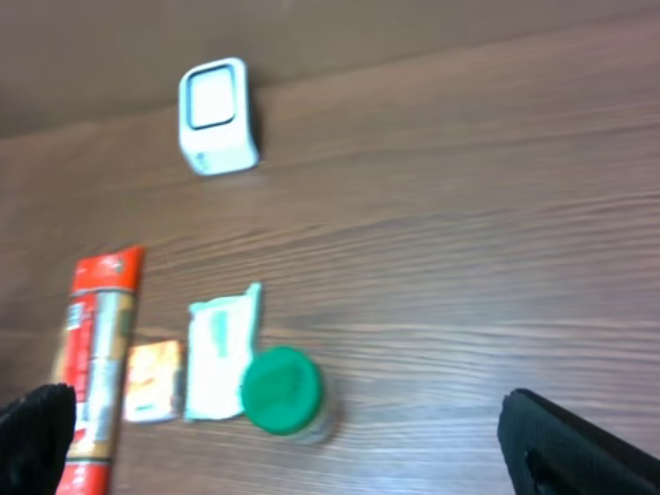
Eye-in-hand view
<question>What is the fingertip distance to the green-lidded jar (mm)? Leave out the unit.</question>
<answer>255</answer>
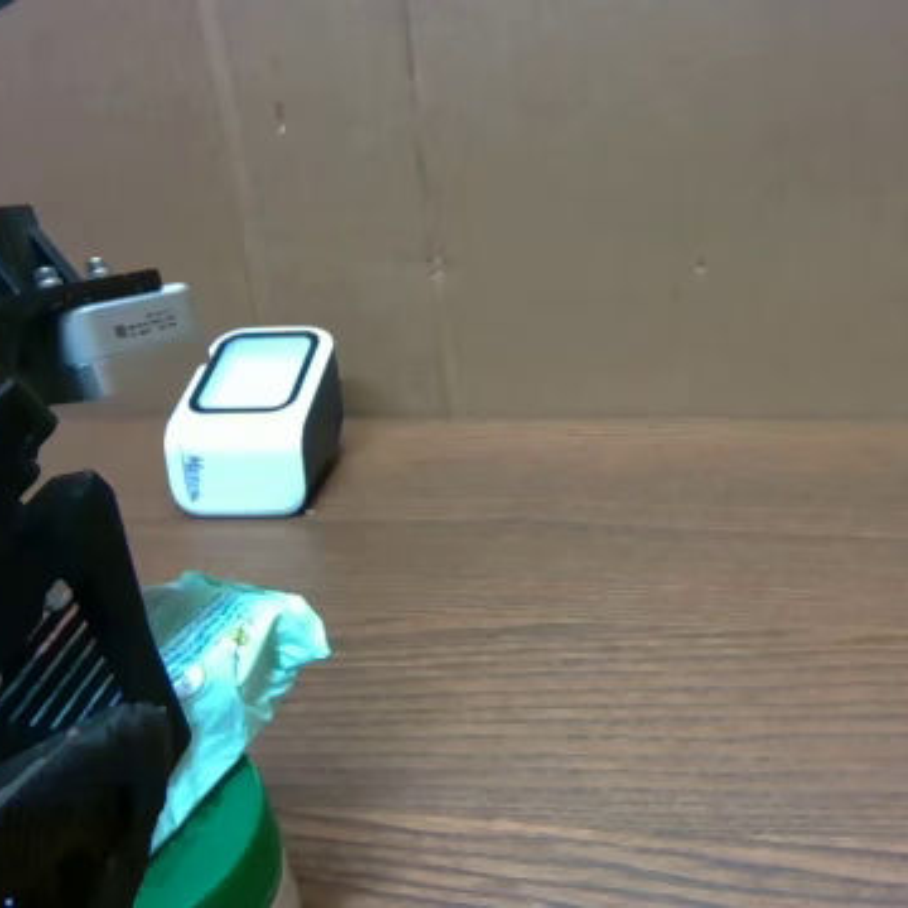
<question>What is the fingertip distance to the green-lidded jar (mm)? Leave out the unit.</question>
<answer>149</answer>
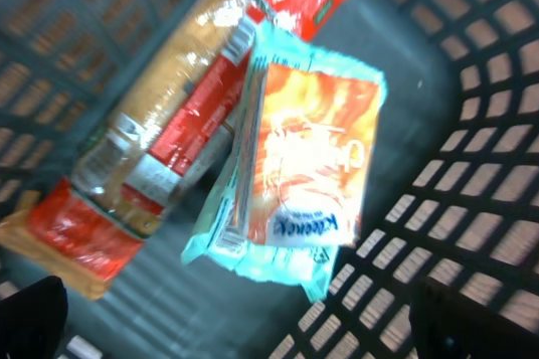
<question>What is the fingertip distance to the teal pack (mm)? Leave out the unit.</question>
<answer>84</answer>
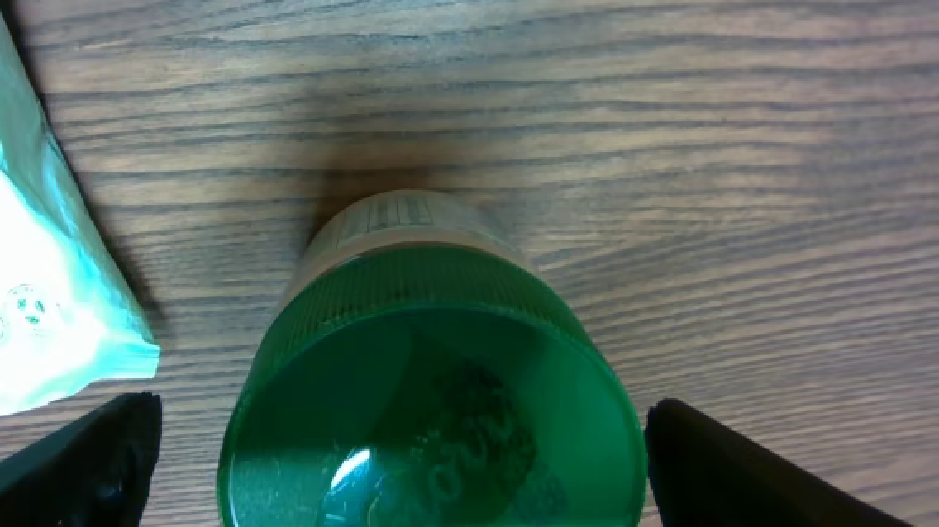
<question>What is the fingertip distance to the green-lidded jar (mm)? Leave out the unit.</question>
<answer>21</answer>
